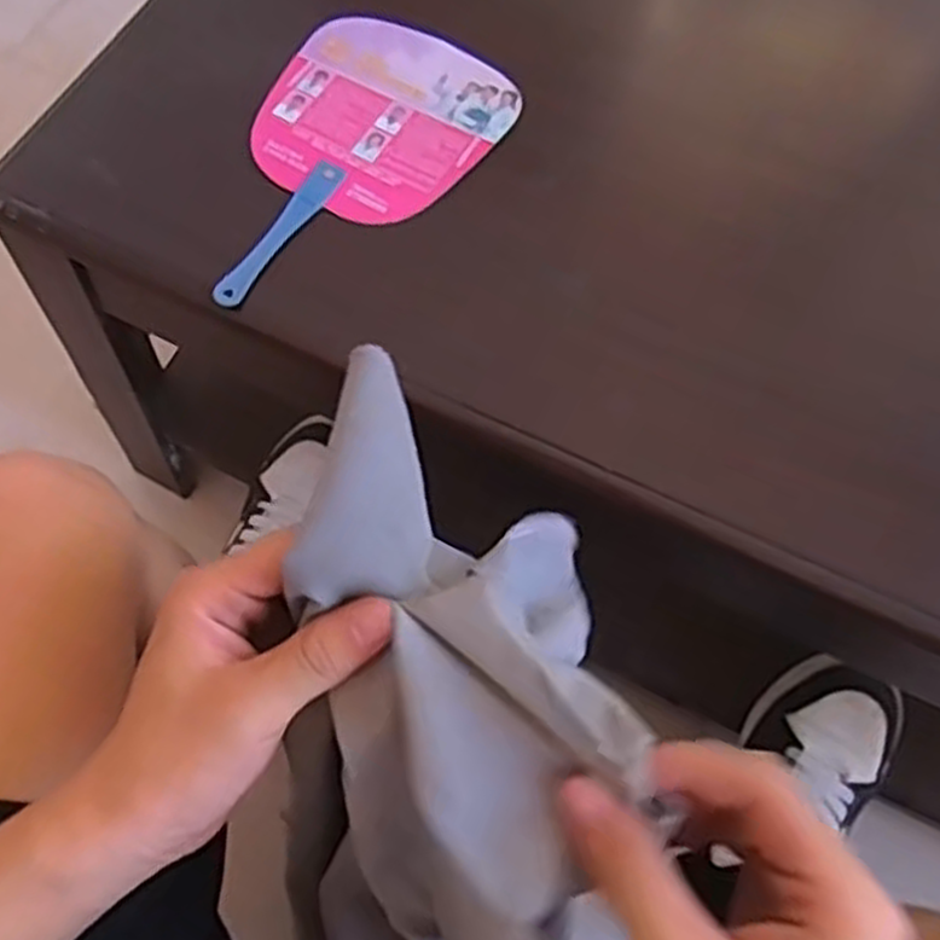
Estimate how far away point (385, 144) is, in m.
0.652
